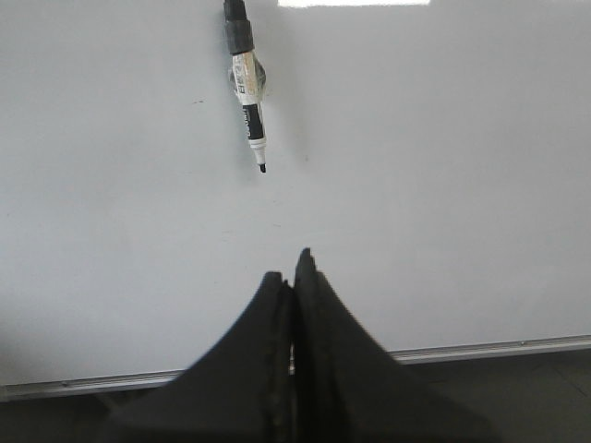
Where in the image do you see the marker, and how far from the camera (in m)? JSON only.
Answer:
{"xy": [247, 83], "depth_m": 0.357}

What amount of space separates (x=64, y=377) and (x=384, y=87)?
0.430 meters

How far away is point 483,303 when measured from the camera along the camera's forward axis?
1.565 ft

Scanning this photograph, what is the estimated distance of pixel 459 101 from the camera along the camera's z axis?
0.400 meters

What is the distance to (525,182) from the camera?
1.413 feet

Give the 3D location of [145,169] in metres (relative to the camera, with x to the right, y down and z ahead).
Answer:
(-0.133, -0.028, 0.399)

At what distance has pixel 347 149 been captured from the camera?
16.04 inches

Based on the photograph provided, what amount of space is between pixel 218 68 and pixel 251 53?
0.036 metres

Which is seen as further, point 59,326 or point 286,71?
point 59,326

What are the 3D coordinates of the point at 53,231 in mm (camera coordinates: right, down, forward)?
(-220, 27, 412)

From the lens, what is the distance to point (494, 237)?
44.9 cm

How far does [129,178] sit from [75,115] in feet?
0.218

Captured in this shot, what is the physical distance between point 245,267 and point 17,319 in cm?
22.6

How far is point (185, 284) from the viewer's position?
0.443 metres

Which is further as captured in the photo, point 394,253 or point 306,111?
point 394,253

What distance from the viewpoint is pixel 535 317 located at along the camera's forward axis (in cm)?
48.9

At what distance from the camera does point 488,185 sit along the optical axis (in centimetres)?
42.9
